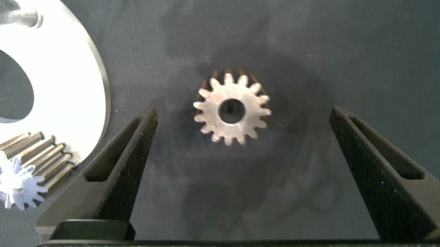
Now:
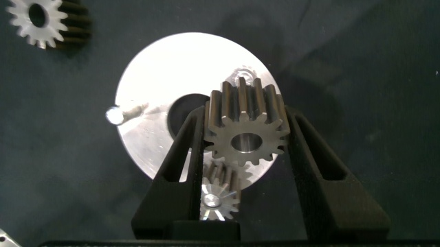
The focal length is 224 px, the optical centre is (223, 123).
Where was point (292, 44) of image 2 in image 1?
out of view
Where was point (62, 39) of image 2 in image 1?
out of view
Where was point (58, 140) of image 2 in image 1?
out of view
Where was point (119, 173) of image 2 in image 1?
out of view
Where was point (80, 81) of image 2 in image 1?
out of view
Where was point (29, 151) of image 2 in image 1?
out of view
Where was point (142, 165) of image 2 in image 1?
out of view
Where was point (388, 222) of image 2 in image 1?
on the gripper
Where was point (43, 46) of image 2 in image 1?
out of view
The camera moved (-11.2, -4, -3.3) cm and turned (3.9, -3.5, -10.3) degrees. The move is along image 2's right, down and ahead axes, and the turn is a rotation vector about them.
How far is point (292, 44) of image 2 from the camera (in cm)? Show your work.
Match in image 1: out of view, so can't triangulate
Depth by eye ≈ 15.7 cm
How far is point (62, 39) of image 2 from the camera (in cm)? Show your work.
Match in image 1: out of view, so can't triangulate
Depth by eye ≈ 15.3 cm
